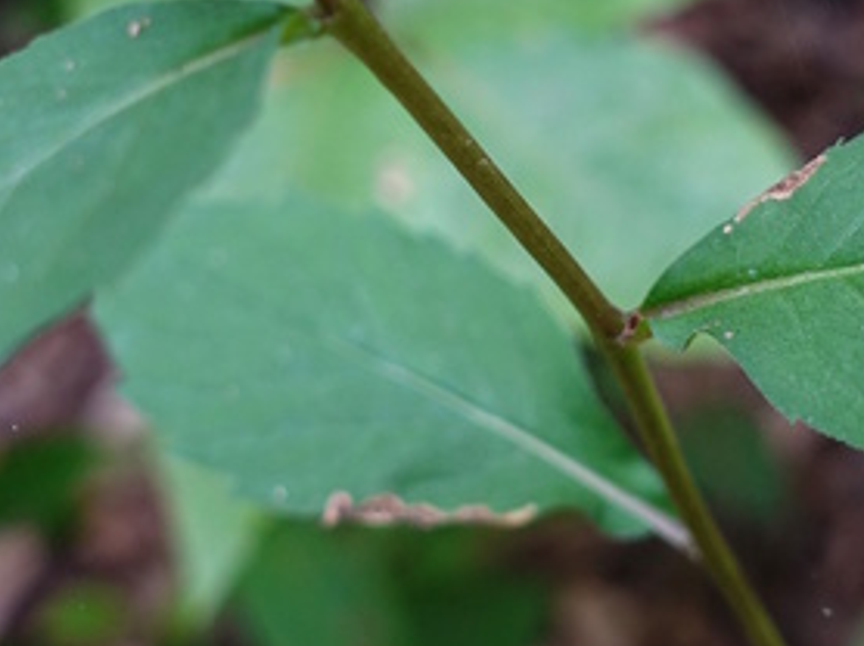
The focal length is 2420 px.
- the broad green leaf at (362, 371) z-depth: 22 cm
